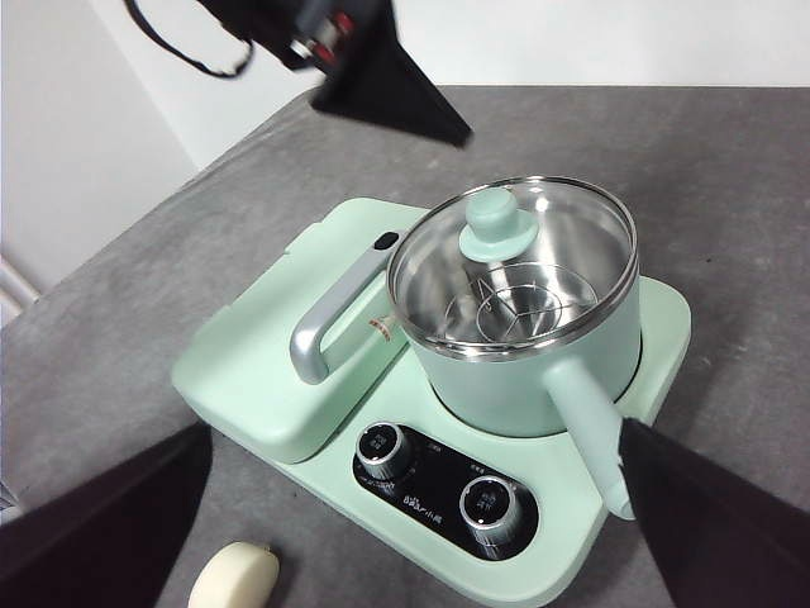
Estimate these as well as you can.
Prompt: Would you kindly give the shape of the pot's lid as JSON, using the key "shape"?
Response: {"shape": "round"}

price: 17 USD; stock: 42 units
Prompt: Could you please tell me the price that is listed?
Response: The listed price is 17 USD.

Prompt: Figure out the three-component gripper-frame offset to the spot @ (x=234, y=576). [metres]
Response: Left by 0.119 m, down by 0.232 m and forward by 0.182 m

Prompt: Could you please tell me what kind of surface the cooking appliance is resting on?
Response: It is resting on a dark grey, slightly mottled flat surface.

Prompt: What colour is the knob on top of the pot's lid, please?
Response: Light mint green

